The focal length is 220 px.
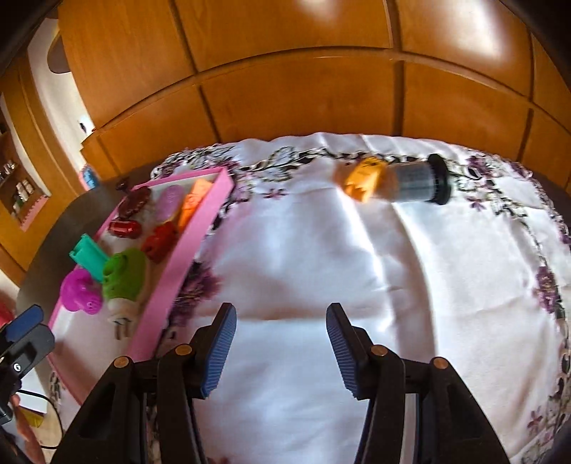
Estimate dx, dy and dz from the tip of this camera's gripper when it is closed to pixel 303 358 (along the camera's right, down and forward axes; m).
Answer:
(0.014, 0.034, 0.001)

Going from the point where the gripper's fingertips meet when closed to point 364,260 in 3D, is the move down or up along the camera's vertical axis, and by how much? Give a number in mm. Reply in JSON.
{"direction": "up", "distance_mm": 27}

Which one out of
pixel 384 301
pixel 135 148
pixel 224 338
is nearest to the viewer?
pixel 224 338

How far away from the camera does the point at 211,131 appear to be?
0.416 meters

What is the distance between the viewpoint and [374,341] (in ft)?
0.421

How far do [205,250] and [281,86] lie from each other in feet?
1.078

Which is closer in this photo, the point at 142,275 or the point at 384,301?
the point at 384,301

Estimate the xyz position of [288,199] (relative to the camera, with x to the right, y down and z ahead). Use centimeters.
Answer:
(0.8, -5.3, 23.1)

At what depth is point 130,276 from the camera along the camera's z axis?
0.524ft

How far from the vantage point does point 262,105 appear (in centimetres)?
35.9

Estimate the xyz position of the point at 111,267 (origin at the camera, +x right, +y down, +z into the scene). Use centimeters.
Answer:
(-16.1, 1.7, 16.3)

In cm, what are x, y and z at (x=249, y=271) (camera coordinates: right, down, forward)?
(-2.6, 1.9, 18.1)

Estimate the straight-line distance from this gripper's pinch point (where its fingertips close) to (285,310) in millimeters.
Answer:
26

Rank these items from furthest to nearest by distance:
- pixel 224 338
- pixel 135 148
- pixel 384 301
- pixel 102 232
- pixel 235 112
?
pixel 135 148
pixel 235 112
pixel 102 232
pixel 384 301
pixel 224 338

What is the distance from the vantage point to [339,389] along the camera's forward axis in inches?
4.44

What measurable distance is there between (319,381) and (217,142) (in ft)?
1.590

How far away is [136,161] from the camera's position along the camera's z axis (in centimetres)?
48.9

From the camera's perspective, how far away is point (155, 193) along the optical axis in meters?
0.289

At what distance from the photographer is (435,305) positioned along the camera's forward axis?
0.435 feet

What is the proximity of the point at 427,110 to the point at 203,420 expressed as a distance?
0.542 meters

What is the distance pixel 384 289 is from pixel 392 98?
14.40 inches

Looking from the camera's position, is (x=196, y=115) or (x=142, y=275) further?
(x=196, y=115)

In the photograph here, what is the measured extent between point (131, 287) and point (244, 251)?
10.9cm

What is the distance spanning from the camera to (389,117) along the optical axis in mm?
330

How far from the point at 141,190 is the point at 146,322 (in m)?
0.220

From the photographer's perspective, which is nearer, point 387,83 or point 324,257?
point 324,257

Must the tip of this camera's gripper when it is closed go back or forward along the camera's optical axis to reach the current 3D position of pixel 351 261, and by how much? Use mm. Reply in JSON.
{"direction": "forward", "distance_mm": 42}
